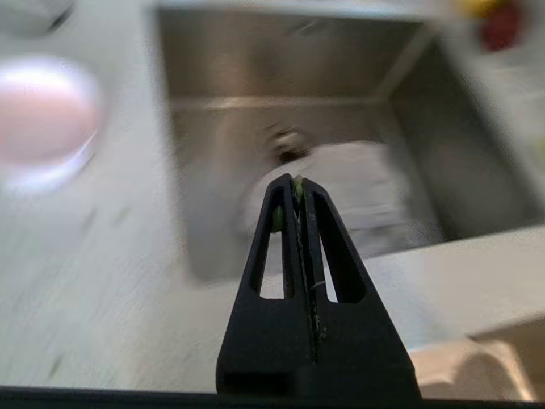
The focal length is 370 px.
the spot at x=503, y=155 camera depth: 576 millimetres
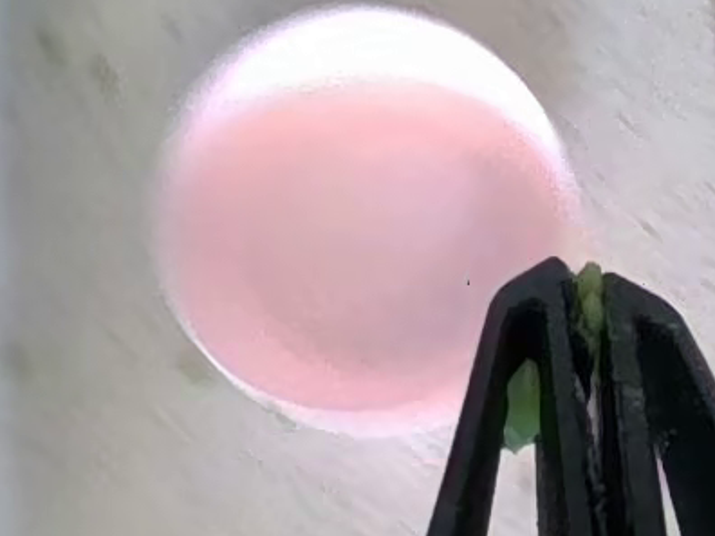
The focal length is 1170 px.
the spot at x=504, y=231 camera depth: 383 millimetres
